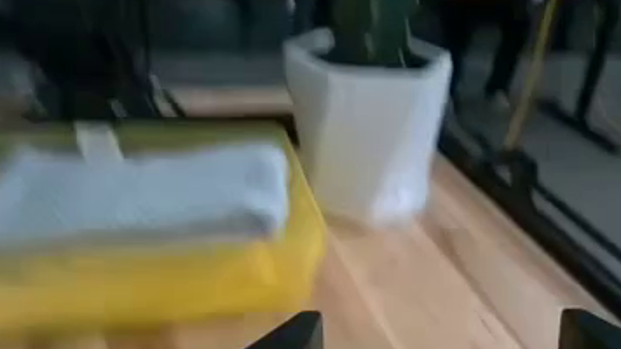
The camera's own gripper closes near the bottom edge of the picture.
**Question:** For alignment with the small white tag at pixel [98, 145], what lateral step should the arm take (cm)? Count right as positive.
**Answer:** -22.2

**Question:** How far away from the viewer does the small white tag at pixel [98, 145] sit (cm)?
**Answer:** 40.3

